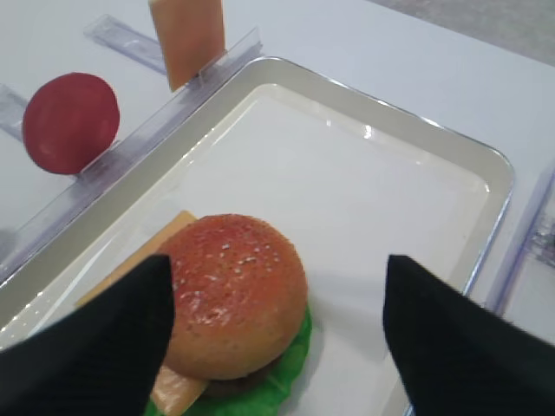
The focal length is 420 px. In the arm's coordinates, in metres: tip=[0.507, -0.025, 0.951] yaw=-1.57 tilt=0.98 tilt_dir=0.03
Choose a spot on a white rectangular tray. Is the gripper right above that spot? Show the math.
White rectangular tray: at (485, 169)
Spot straight below the gripper: (288, 383)
Error right in the picture ~ 0.161 m
Error up in the picture ~ 0.164 m
Picture right, in the arm's axes = (cos(yaw), sin(yaw)) = (cos(-1.57), sin(-1.57)) = (0.001, -1.000)
Picture up, in the arm's axes = (-sin(yaw), cos(yaw)) = (1.000, 0.001)
Move = error right * picture right + error up * picture up = 0.161 * (0.001, -1.000) + 0.164 * (1.000, 0.001) = (0.164, -0.161) m
Goal = tip + move = (0.507, -0.025) + (0.164, -0.161) = (0.671, -0.186) m
Length of the move = sqrt(0.164**2 + (-0.161)**2) = 0.230 m
Lined up (within 0.02 m)? 0.230 >= 0.02, so no
